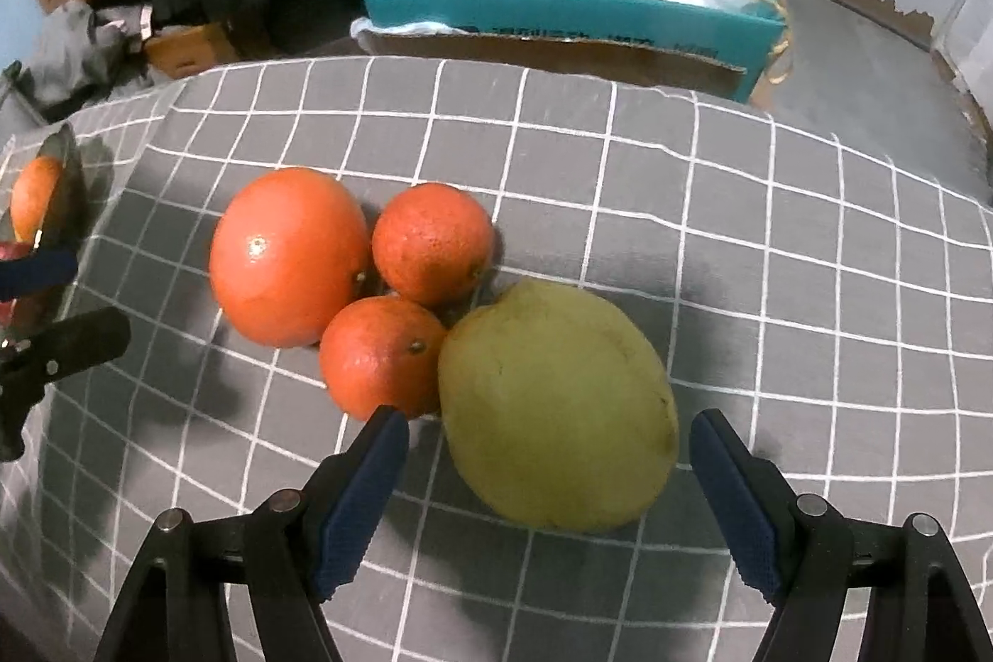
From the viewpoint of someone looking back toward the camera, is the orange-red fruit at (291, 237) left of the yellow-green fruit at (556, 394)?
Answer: no
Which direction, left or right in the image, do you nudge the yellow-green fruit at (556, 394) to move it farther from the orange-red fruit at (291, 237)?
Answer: right
